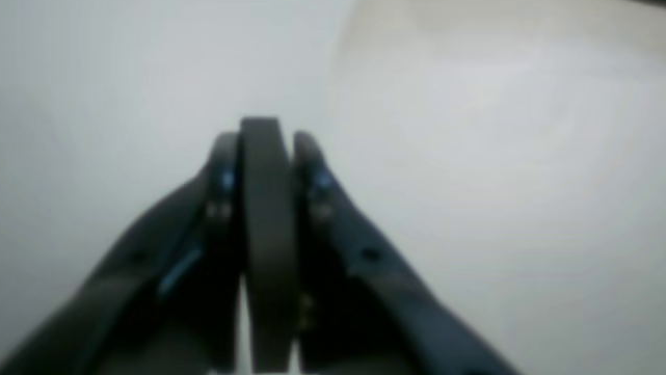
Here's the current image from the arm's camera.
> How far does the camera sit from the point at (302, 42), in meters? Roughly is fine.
about 0.19m
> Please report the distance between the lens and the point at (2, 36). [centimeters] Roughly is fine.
about 20cm
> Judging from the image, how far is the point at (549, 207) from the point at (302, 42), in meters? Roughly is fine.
about 0.09m
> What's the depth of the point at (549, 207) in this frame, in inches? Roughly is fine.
about 7in
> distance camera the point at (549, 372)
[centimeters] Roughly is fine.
about 17cm
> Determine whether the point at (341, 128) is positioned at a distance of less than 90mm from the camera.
no
